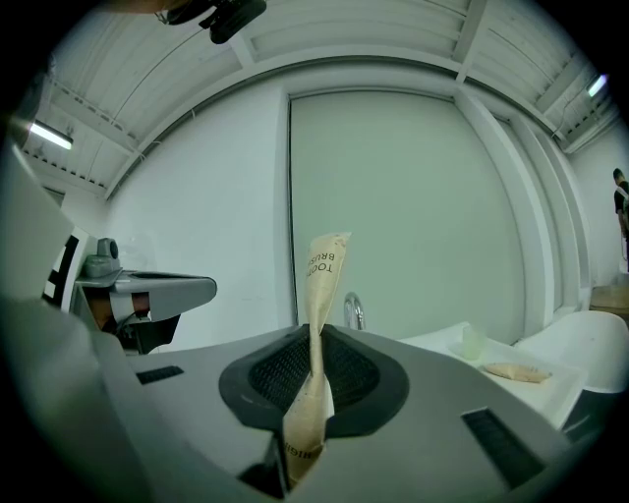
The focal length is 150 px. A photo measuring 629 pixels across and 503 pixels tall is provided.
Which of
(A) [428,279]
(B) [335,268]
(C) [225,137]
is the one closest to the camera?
(B) [335,268]

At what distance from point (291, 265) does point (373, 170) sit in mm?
661

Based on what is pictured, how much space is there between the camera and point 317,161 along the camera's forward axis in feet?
2.507

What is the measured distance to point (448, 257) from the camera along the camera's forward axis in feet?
1.923

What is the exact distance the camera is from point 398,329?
57.3 centimetres

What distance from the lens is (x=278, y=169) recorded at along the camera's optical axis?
66.0 centimetres

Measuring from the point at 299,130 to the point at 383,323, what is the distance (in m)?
1.227

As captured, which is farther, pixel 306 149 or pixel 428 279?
pixel 306 149

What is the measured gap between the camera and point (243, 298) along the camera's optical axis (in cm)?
55.1

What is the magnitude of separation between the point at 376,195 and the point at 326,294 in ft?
2.366

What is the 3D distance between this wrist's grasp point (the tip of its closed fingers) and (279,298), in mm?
504

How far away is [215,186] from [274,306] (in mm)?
675

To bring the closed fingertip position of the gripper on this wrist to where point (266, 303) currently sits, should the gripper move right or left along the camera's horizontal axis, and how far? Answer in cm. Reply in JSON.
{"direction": "left", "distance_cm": 18.2}

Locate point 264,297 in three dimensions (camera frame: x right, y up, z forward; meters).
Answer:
(-0.197, -0.178, 0.542)

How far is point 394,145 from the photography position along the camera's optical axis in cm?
71.6

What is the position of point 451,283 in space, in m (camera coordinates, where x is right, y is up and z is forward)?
(0.659, -0.157, 0.565)

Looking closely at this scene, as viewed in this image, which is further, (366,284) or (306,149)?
(306,149)

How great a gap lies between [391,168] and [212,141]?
3.714ft

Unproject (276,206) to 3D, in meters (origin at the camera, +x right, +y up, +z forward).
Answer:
(-0.170, 0.193, 0.618)

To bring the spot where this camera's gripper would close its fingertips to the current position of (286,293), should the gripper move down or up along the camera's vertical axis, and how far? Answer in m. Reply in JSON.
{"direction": "down", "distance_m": 0.131}

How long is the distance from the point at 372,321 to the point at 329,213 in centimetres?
53.8

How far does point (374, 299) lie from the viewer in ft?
2.001

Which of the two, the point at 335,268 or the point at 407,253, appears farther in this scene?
the point at 407,253

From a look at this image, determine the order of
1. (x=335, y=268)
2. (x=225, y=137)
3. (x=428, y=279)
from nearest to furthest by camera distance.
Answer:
1. (x=335, y=268)
2. (x=428, y=279)
3. (x=225, y=137)

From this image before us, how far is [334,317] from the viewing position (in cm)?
62.2

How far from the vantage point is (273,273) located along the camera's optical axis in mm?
554

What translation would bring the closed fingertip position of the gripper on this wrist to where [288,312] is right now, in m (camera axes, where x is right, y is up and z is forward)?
(-0.116, -0.223, 0.523)
